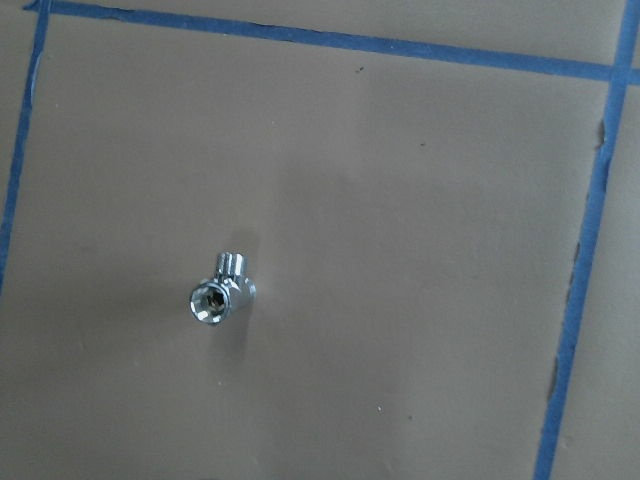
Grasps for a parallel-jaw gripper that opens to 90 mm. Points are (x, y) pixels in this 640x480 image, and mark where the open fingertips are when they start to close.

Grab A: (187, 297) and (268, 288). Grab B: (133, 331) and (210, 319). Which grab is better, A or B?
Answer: A

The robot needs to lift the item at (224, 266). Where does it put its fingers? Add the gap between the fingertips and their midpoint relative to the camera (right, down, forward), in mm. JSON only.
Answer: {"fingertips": [[195, 256], [257, 322]], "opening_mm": 58, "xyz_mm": [-60, 32, 290]}

